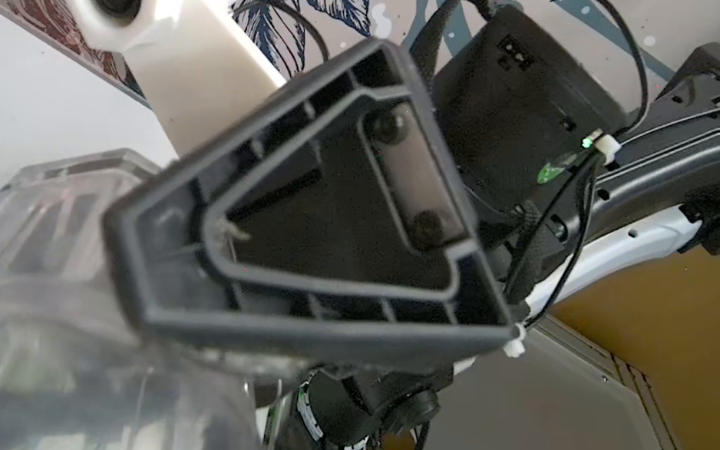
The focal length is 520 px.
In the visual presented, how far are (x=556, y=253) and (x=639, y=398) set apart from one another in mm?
711

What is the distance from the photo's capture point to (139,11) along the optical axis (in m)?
0.139

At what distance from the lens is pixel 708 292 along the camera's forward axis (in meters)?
0.851

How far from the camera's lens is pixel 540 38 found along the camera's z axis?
18.5 cm

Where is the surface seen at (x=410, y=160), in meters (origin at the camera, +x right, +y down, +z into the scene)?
(0.010, -0.014, 0.117)

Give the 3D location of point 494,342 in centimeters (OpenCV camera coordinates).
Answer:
(2.4, 2.0, 11.3)

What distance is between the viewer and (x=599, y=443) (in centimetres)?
74.6

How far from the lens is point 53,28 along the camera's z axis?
61.0 cm

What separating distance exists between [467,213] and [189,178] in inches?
2.52

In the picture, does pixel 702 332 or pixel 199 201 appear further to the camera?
pixel 702 332

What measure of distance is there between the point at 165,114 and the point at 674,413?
104.5 centimetres

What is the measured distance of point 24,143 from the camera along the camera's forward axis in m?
0.450

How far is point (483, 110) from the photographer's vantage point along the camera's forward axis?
194 millimetres

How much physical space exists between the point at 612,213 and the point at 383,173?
238mm

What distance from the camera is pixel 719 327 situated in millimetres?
889

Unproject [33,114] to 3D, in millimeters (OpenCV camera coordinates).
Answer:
(-339, -106, 475)

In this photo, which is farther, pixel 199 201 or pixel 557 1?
pixel 557 1

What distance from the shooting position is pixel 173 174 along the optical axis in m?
0.071

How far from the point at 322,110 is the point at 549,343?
0.788 meters

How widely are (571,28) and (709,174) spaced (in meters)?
0.306

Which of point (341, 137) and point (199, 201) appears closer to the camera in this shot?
point (199, 201)

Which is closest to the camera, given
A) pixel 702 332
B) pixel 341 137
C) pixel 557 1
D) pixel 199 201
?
pixel 199 201

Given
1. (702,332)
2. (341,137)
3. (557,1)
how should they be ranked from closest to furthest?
(341,137) < (557,1) < (702,332)
